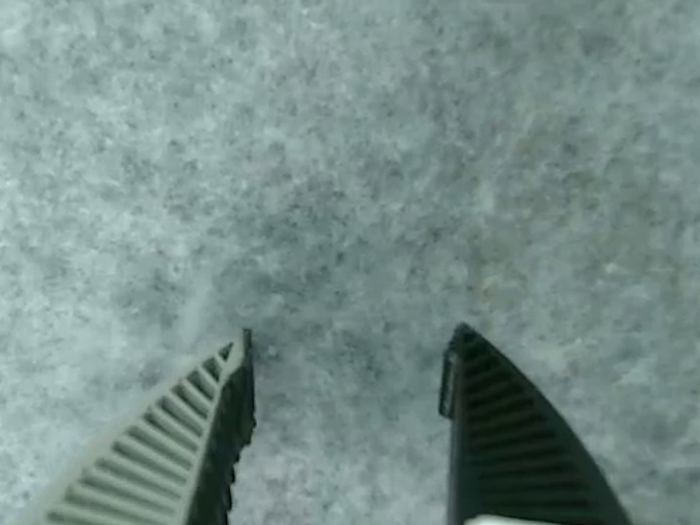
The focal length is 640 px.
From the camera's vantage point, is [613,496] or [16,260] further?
[16,260]

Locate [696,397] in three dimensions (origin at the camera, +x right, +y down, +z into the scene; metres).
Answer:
(0.066, 0.026, 0.125)

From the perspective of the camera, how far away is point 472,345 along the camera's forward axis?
0.111m

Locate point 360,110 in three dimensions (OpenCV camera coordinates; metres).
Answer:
(0.002, -0.025, 0.108)

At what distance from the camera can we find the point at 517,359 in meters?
0.121

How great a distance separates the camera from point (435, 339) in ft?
0.389

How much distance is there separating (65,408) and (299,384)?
0.044 meters

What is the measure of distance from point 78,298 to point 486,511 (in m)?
0.077

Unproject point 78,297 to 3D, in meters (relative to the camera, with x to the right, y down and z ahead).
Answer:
(-0.049, 0.006, 0.112)

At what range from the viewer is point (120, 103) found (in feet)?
0.344

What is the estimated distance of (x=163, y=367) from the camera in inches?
4.56

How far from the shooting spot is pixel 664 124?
0.112 m

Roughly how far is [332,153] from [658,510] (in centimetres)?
9.7

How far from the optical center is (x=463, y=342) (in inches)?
4.42

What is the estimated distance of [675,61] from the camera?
0.110m

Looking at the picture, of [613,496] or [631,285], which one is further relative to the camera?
[631,285]

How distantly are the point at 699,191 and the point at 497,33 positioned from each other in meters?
0.046

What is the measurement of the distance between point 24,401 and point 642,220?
117 millimetres

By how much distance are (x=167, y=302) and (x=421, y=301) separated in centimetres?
4.6

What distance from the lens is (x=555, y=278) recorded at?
11.7 cm
